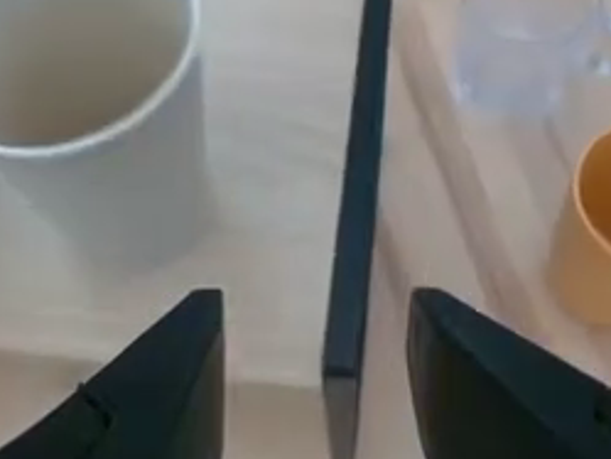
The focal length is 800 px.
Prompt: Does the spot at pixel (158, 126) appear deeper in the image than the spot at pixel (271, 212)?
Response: No

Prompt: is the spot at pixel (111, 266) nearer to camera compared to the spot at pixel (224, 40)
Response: Yes

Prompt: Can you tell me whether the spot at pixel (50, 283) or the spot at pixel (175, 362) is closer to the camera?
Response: The spot at pixel (175, 362)

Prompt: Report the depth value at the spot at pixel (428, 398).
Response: Roughly 9.9 centimeters

